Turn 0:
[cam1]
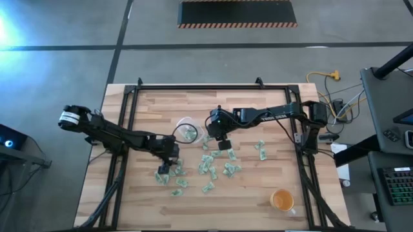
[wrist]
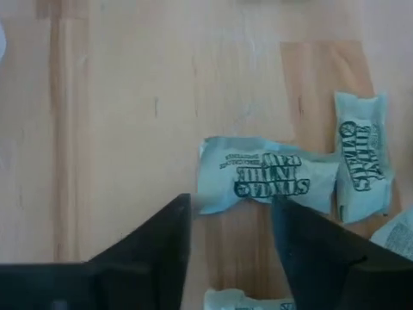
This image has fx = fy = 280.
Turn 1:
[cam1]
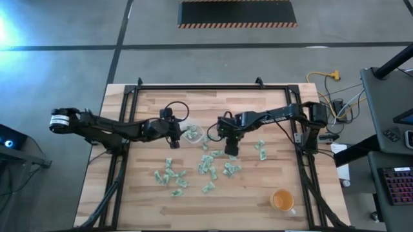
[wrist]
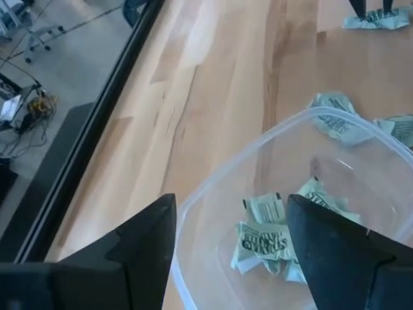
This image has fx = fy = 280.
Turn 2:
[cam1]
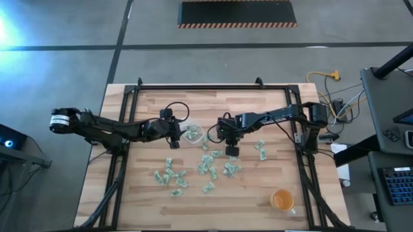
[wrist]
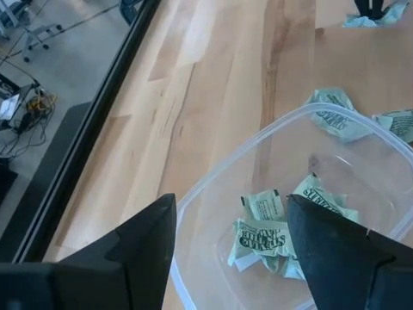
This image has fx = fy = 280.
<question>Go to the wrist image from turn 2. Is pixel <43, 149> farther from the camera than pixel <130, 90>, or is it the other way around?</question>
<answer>Looks like pixel <43, 149>.</answer>
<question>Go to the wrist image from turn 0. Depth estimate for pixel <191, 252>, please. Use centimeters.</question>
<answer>Depth: 11 cm.</answer>
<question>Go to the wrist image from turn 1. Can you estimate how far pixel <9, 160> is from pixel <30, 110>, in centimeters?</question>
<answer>53 cm</answer>
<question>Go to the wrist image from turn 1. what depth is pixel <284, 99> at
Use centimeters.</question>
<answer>26 cm from the camera.</answer>
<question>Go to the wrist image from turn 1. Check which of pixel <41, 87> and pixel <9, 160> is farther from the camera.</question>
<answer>Pixel <41, 87> is deeper.</answer>
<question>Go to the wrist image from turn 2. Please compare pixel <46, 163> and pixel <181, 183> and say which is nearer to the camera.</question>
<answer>I'd say pixel <181, 183>.</answer>
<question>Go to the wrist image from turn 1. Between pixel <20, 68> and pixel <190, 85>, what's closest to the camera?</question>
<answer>Pixel <190, 85> is the nearer one.</answer>
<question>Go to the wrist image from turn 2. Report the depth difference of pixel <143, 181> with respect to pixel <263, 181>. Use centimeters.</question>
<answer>7 cm, approximately.</answer>
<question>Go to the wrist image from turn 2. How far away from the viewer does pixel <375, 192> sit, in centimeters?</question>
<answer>About 18 cm.</answer>
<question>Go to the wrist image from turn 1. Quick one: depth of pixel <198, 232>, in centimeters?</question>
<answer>Approximately 23 cm.</answer>
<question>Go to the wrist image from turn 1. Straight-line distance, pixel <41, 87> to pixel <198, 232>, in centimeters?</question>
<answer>Close to 327 cm.</answer>
